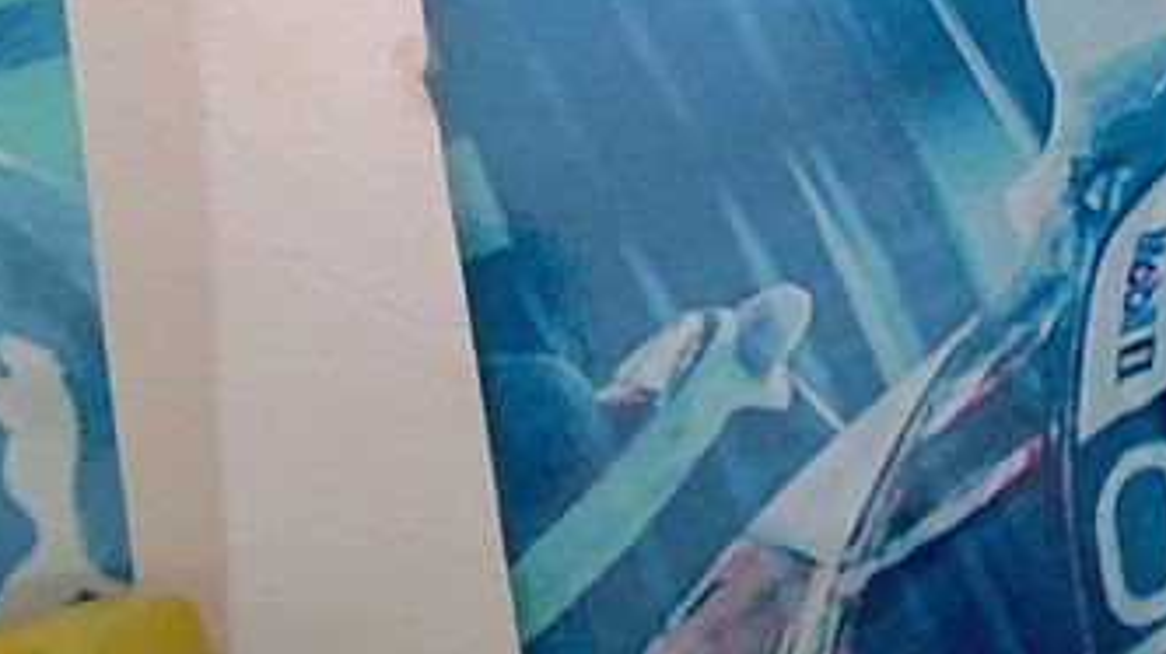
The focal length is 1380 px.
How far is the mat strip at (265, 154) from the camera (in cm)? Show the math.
Real size ~ 2.4 cm
Edge pixels: (90, 177), (437, 132)
Size in the image = sqrt((437 - 90)**2 + (177 - 132)**2) = 350 px
Depth = focal length * real size / size in the image = 1380 * 2.4 / 350 = 9.5 cm
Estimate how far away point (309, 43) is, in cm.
10.0
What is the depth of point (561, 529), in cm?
10.1
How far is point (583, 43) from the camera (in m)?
0.107
